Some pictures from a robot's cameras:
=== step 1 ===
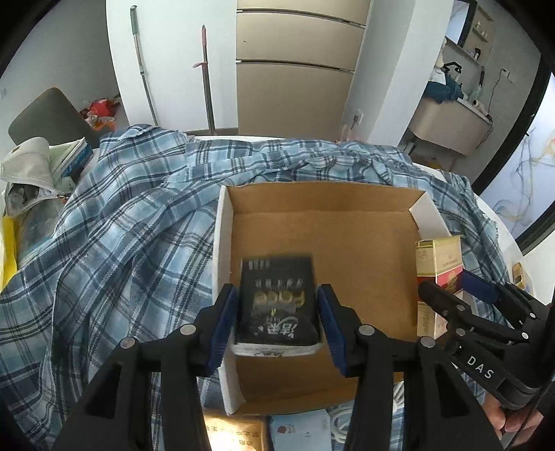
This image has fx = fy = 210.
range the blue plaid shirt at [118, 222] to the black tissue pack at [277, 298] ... 7.3 inches
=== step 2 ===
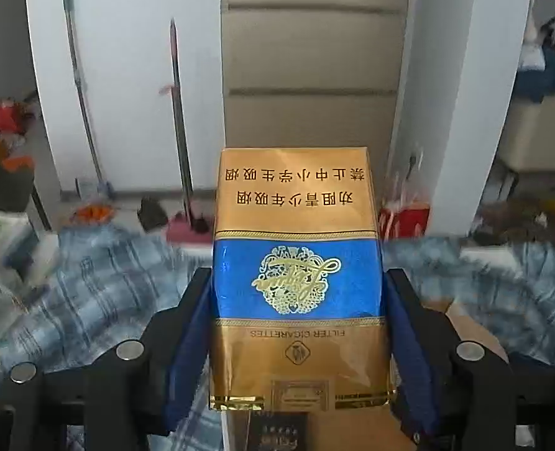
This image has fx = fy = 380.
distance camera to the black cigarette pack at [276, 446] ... 10.6 inches
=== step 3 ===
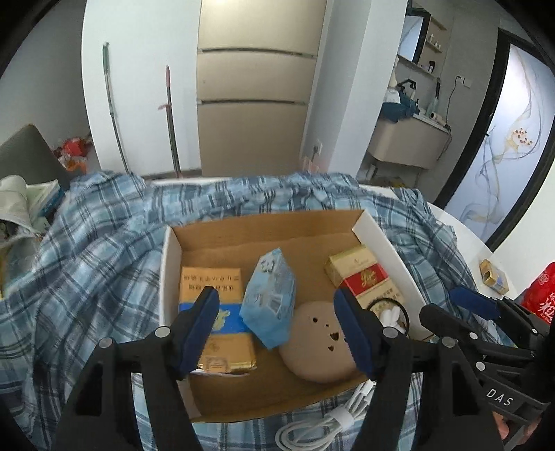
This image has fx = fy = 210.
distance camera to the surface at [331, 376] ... 5.8 inches
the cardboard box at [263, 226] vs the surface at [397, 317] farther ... The cardboard box at [263, 226]
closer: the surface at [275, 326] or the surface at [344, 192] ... The surface at [275, 326]
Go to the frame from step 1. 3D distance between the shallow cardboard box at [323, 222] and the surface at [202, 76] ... 56.4 inches
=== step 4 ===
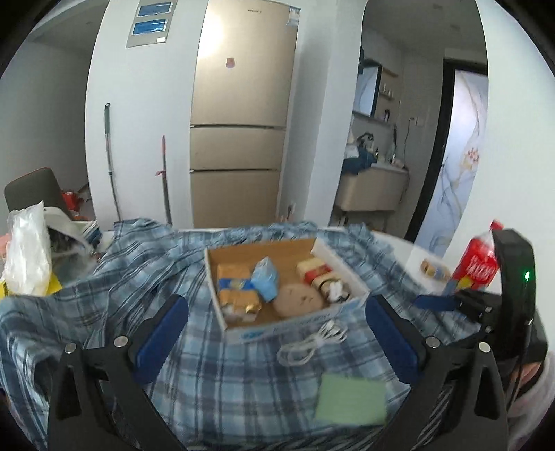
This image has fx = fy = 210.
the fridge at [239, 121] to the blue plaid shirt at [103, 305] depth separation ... 30.6 inches
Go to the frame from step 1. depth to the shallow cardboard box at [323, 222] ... 8.8 inches
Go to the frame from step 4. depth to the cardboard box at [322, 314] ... 11.5 inches
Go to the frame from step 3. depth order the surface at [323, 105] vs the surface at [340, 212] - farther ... The surface at [323, 105]
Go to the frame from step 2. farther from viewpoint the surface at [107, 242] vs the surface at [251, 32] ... The surface at [251, 32]
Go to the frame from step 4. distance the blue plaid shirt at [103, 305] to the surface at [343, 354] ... 14.2 inches
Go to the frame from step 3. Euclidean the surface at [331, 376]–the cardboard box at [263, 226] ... 6.7 inches
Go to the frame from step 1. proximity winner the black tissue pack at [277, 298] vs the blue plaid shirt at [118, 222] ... The black tissue pack
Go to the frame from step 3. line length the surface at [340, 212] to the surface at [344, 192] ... 3.6 inches
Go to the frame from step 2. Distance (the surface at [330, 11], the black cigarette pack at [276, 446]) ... 39.1 inches
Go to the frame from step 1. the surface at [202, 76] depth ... 41.6 inches
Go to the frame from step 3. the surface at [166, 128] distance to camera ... 48.0 inches
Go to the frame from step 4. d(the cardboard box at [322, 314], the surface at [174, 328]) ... 9.7 inches
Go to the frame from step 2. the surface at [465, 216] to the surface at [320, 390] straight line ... 63.2 inches
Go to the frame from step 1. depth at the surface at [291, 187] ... 7.9 inches
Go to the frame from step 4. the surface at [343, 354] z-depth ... 10.3 inches
